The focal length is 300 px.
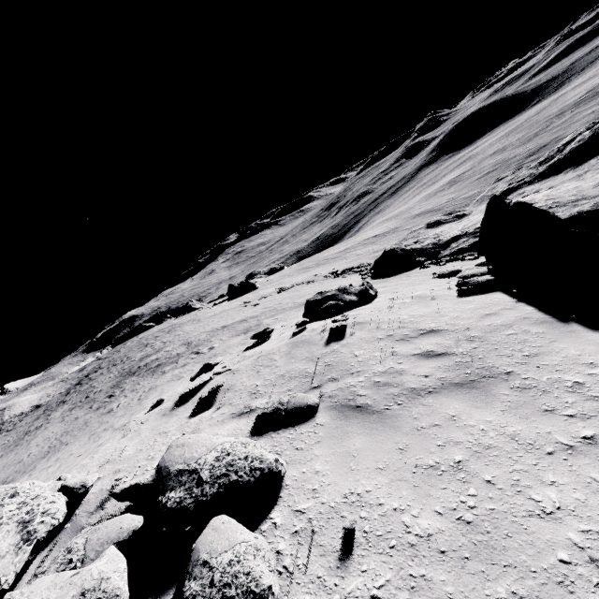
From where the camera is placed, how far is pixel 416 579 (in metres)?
2.45

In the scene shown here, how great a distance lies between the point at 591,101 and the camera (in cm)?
5472

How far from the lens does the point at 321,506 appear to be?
3.34m

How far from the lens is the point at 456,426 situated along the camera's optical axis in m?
3.85

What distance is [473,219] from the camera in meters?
28.3

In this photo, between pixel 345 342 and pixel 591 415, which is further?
pixel 345 342

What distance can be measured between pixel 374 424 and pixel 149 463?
393 centimetres

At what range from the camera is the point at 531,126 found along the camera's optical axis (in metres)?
68.4

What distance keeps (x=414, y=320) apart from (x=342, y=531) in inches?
218

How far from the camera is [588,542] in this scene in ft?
7.68

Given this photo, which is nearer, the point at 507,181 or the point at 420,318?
the point at 420,318

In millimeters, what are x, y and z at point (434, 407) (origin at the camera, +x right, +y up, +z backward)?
(1939, -1549, -4293)

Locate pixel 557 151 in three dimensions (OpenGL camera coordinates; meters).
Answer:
(27.24, 15.67, -31.64)

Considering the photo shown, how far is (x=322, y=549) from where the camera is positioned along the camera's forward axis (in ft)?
9.50

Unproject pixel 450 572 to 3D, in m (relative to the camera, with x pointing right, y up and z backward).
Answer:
(1.22, -2.21, -2.42)

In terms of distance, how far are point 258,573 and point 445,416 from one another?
2.88 m

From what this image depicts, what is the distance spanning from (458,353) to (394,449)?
260 cm

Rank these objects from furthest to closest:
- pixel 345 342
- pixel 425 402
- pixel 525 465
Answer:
pixel 345 342 → pixel 425 402 → pixel 525 465

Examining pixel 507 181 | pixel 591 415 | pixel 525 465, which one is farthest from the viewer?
pixel 507 181

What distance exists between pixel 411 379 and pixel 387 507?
7.87 feet

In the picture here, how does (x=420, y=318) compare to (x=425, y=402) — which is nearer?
(x=425, y=402)

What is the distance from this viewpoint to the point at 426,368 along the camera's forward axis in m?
5.32

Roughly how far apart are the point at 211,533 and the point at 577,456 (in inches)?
150
